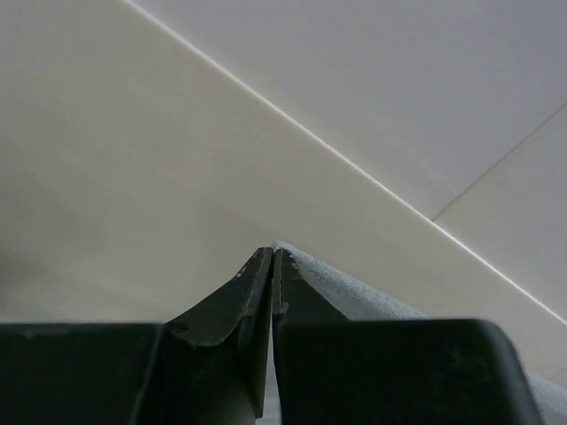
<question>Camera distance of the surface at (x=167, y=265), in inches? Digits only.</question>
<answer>22.2</answer>
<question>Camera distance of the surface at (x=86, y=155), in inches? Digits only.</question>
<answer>18.4</answer>
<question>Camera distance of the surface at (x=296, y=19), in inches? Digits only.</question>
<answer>16.3</answer>
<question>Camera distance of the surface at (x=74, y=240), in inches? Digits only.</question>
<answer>21.0</answer>
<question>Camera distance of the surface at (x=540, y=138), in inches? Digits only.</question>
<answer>20.2</answer>
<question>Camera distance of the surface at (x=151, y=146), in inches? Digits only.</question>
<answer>18.4</answer>
